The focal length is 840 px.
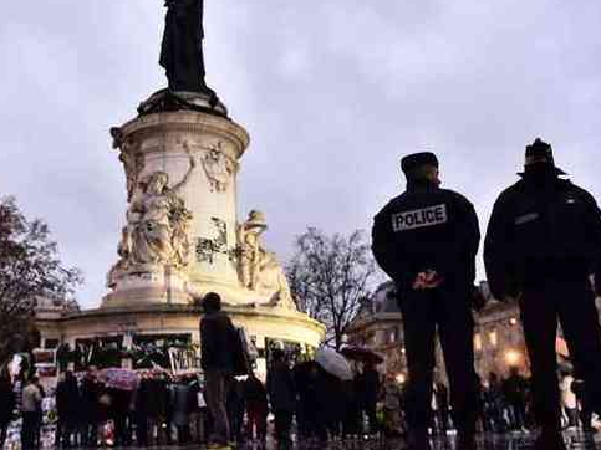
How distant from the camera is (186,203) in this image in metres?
24.3

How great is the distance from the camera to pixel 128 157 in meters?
25.5

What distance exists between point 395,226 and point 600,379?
194 cm

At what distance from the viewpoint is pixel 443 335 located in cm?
676

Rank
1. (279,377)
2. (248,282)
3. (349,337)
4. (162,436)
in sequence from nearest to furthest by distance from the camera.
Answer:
(279,377) → (162,436) → (248,282) → (349,337)

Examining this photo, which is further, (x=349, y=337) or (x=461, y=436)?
(x=349, y=337)

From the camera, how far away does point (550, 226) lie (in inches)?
249

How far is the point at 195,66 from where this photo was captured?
28242 mm

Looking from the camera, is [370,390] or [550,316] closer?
[550,316]

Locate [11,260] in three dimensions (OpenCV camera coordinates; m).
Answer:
(-12.35, 1.52, 35.50)

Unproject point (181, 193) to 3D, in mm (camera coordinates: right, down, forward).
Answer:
(-3464, -920, 24259)

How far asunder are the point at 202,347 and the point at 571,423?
1519 centimetres

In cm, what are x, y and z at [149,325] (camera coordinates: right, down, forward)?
(-380, 253, 2111)

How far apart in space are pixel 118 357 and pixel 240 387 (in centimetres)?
627

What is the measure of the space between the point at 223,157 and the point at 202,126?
48.9 inches

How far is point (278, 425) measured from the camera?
1496cm

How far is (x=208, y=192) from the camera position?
24.8 metres

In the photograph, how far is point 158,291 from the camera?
21.9 meters

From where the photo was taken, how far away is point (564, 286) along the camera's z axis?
6.34 m

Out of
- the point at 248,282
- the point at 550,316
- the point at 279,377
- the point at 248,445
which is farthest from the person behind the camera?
the point at 248,282

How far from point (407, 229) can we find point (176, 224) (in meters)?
16.8

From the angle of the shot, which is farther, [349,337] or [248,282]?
[349,337]

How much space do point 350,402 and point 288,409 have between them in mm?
1655
